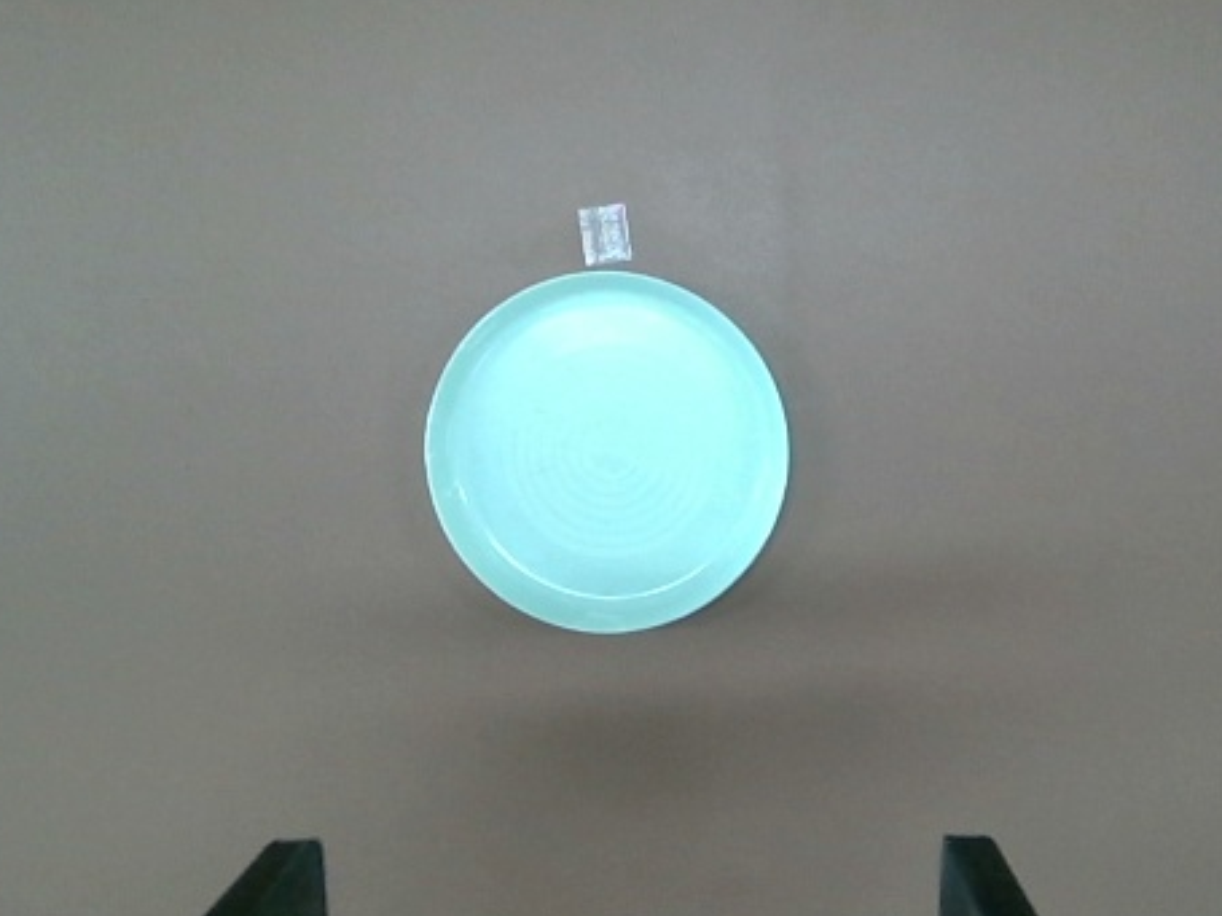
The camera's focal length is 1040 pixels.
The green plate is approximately 19 centimetres in width.
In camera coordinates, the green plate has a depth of 54 centimetres.
